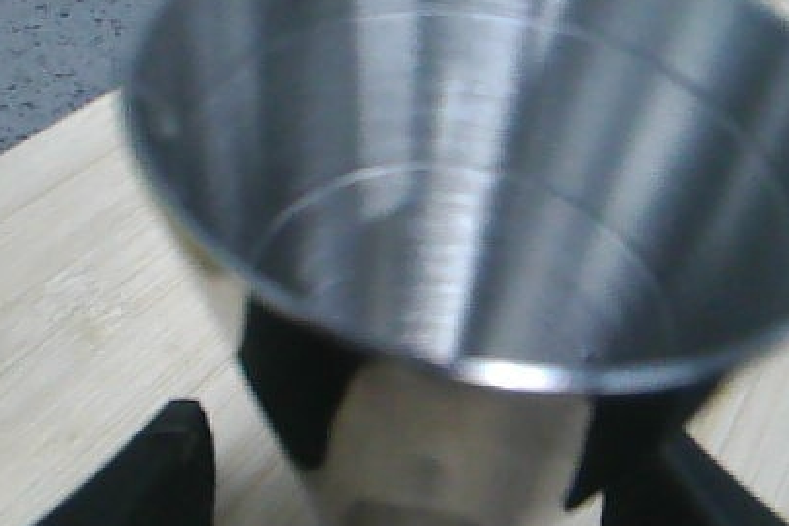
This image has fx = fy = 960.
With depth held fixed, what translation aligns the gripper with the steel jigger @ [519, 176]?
Right 0.010 m, then up 0.042 m
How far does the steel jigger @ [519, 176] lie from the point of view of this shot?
Around 0.091 m
